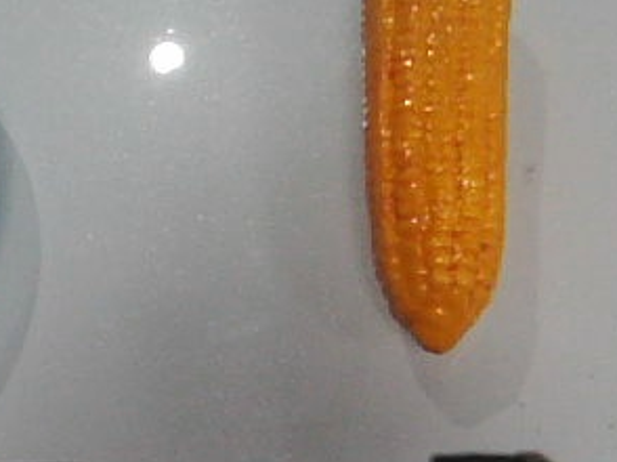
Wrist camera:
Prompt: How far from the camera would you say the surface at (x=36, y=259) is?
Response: 340 millimetres

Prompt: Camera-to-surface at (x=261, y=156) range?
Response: 347 millimetres

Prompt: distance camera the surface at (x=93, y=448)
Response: 315 millimetres

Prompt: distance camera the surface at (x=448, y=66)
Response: 299 millimetres

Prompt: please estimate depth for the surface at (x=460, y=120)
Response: 295 millimetres

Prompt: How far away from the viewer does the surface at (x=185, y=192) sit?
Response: 344 millimetres

